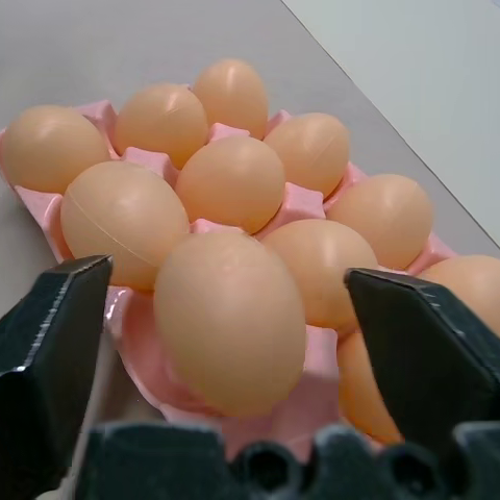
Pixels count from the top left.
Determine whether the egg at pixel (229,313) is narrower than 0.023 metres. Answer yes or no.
no
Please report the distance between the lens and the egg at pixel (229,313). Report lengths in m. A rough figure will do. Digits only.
0.08
